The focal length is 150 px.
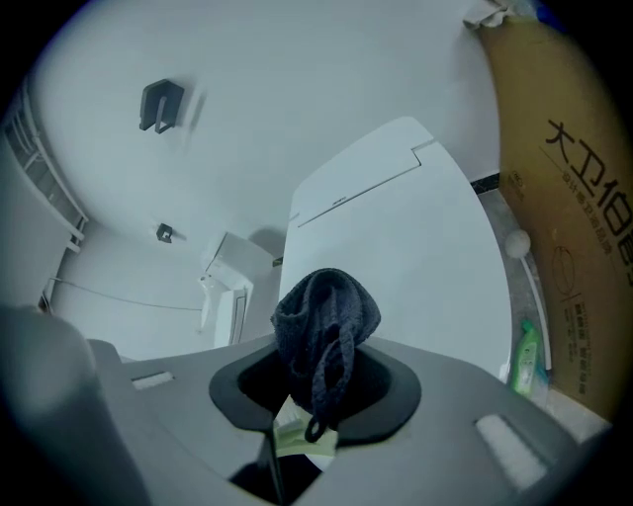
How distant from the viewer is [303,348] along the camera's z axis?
0.076 meters

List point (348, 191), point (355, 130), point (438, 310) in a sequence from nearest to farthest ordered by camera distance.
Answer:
point (438, 310) → point (348, 191) → point (355, 130)

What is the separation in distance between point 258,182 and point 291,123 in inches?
11.84

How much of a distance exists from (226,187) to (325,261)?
66.1 cm

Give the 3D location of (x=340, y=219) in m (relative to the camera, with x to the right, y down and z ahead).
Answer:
(0.048, -0.073, 0.281)

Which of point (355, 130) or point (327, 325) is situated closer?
point (327, 325)

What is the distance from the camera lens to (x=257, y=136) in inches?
16.11

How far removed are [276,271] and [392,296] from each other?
2.669ft

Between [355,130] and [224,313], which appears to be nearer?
[355,130]

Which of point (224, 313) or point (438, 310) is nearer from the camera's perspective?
point (438, 310)

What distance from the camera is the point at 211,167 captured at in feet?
1.669

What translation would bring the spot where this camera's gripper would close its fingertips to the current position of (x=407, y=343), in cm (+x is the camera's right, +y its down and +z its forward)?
(11.0, 4.3, 3.0)

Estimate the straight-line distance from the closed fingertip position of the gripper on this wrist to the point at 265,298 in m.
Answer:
0.779

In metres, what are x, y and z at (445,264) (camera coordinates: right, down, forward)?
(0.144, 0.007, 0.135)

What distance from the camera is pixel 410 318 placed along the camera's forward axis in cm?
14.5

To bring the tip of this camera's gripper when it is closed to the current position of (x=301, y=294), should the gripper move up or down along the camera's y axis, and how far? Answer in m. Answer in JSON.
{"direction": "up", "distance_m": 0.030}

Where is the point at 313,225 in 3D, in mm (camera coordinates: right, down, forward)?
(-7, -74, 340)

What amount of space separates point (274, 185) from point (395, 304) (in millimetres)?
646

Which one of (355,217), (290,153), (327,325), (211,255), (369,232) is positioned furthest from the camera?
(211,255)

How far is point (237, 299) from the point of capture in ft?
2.279

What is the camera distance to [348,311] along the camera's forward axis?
0.280ft

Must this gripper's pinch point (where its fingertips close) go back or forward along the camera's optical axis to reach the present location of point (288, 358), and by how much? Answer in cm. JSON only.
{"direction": "back", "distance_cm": 3.3}

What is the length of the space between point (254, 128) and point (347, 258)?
20.54 inches

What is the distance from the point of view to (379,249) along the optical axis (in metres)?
0.204

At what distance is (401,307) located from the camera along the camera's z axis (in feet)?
0.516

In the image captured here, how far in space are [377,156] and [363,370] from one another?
347 millimetres

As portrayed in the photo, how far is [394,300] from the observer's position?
16.6cm
